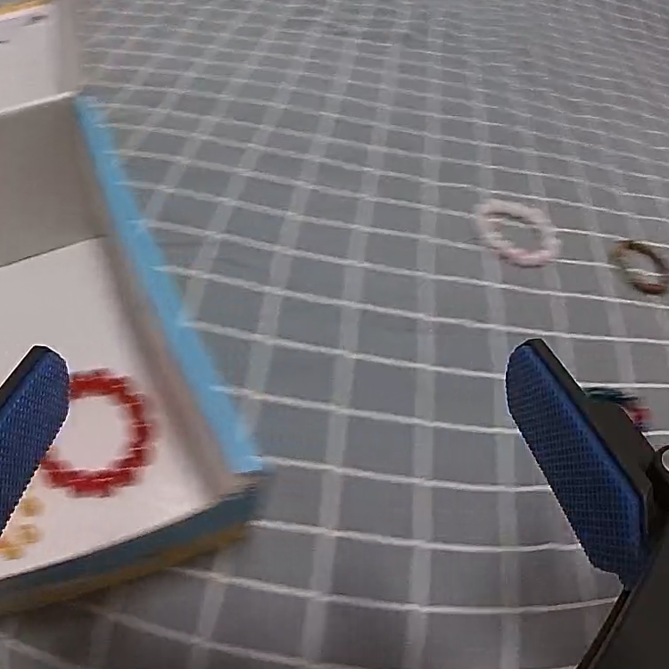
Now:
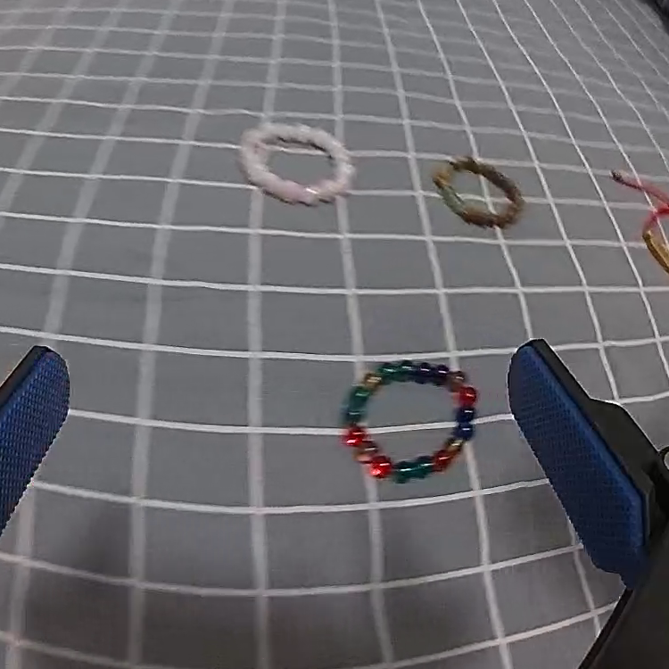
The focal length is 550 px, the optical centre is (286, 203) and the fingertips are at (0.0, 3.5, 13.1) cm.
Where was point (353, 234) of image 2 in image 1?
[563, 292]
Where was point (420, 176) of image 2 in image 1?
[601, 251]
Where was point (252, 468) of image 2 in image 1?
[499, 464]
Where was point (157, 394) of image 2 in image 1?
[436, 403]
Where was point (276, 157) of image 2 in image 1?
[500, 227]
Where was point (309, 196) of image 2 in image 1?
[532, 261]
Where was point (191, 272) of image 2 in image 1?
[452, 312]
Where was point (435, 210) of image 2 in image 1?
[613, 279]
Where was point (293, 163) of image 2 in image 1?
[512, 233]
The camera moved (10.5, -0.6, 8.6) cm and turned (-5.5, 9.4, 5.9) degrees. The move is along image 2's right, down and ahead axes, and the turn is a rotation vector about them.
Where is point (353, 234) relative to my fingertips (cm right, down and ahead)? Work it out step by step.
In image 1: (563, 292)
Lens distortion: too large to triangulate
Depth ≈ 30.8 cm
Right of the camera = (x - centre x) · depth / focal length = (353 - 286) · 30.8 / 550 = 3.8 cm
Down from the camera = (y - centre y) · depth / focal length = (234 - 203) · 30.8 / 550 = 1.7 cm
Offset = (right, down, depth) - fingertips = (3.8, 1.7, 30.8) - (0.0, 3.5, 13.1) = (3.8, -1.8, 17.7) cm
Between the fingers? no
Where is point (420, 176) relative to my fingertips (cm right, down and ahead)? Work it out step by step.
In image 1: (601, 251)
Lens distortion: too large to triangulate
Depth ≈ 34.9 cm
Right of the camera ≈ 8.7 cm
Down from the camera ≈ -1.8 cm
Offset = (right, down, depth) - fingertips = (8.7, -1.8, 34.9) - (0.0, 3.5, 13.1) = (8.7, -5.3, 21.8) cm
Between the fingers? no
